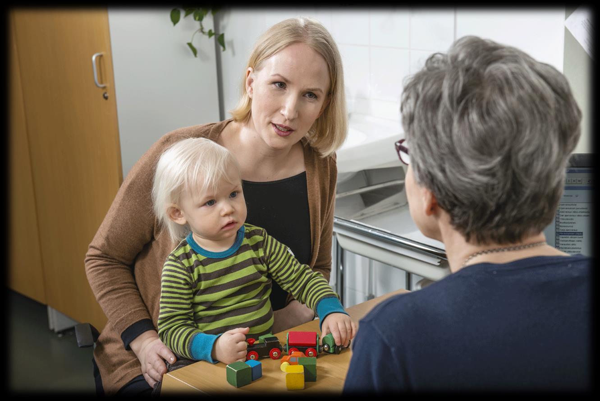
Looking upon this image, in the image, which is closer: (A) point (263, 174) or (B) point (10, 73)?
(A) point (263, 174)

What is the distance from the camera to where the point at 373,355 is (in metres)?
0.79

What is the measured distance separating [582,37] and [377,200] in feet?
2.72

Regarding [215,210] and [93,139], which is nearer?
[215,210]

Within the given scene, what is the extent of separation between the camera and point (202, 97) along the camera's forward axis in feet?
9.64

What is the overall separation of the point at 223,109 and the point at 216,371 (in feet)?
6.57

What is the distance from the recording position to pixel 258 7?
9.04 ft

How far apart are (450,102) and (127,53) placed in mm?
2077

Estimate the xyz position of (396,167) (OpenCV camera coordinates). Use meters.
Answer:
(0.34, -0.12, 2.20)

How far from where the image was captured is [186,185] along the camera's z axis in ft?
4.37

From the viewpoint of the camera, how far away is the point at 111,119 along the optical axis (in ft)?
8.53

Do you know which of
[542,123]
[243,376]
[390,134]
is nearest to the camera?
[542,123]

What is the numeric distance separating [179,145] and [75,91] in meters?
1.54

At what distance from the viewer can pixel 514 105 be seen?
780 mm

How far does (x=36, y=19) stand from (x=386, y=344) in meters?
2.60

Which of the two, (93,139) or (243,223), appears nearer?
(243,223)

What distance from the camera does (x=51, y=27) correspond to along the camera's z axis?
8.98ft

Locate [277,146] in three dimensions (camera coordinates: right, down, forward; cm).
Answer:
(-6, -13, 154)

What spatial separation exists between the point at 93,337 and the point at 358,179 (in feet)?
3.53

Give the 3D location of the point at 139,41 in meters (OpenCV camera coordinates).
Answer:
(-0.68, -0.68, 2.63)

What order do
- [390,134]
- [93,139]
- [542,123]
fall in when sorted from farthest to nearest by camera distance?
[93,139]
[390,134]
[542,123]

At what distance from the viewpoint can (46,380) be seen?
2.71 m

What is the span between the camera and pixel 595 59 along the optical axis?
1.72 metres
